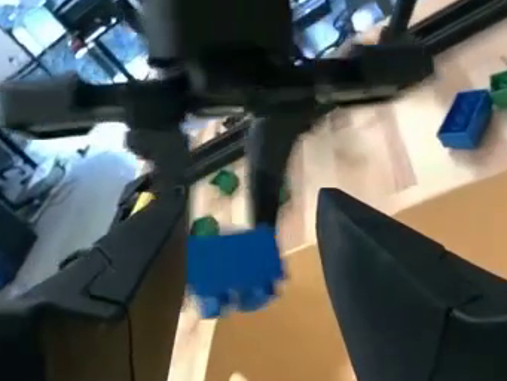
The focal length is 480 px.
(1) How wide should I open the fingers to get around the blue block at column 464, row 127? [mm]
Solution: 40 mm
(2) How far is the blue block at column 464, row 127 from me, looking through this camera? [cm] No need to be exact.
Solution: 48 cm
